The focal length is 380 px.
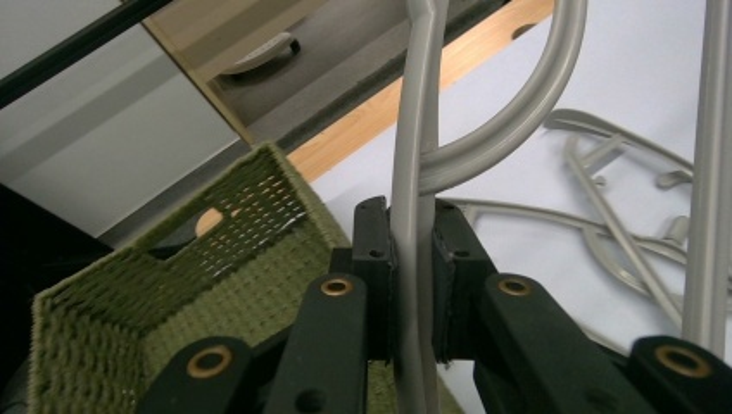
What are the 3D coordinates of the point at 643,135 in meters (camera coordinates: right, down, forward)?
(0.272, -0.071, 0.366)

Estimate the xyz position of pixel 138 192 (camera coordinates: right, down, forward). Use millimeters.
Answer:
(-856, -56, 1399)

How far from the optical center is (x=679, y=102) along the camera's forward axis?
0.373 meters

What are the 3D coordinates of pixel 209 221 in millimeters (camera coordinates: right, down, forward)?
(-212, 20, 504)

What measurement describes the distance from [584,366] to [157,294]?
0.444 meters

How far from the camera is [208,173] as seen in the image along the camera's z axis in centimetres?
149.5

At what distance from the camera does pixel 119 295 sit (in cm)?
38.1

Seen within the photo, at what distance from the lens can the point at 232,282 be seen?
421mm

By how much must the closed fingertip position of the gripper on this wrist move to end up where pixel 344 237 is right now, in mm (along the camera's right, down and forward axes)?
(-30, 20, 229)

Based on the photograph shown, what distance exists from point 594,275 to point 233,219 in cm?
34.4

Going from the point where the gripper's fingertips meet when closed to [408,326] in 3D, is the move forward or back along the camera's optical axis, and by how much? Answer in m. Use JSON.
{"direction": "back", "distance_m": 0.026}

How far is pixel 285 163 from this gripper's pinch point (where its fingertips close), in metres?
0.244

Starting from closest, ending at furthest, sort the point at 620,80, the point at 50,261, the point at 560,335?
the point at 560,335 < the point at 620,80 < the point at 50,261

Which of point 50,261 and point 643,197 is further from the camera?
point 50,261

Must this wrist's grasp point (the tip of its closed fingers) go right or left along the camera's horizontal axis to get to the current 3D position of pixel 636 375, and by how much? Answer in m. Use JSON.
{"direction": "right", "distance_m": 0.032}

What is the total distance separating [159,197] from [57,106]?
17.53 inches

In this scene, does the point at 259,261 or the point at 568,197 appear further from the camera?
the point at 259,261

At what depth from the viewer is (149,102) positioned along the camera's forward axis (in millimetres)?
1239

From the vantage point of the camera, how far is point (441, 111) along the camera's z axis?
470 mm

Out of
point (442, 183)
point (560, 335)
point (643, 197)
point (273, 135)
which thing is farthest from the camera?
point (273, 135)

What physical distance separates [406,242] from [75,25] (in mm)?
1362

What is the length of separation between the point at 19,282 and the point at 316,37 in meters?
1.513

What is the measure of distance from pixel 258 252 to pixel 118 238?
133.4cm

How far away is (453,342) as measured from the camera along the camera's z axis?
82mm

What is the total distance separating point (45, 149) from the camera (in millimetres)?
1163

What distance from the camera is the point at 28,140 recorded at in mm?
1127

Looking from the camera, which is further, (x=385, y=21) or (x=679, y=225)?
(x=385, y=21)
